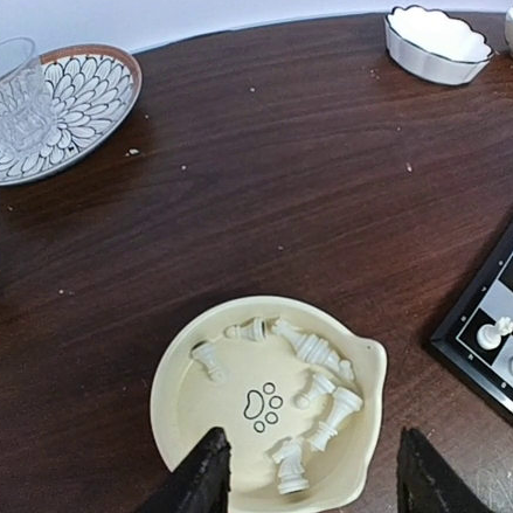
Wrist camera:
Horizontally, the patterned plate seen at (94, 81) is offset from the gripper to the left.
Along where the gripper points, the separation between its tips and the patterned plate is 13.1 inches.
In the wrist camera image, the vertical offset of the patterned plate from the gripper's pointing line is 3.9 inches up.
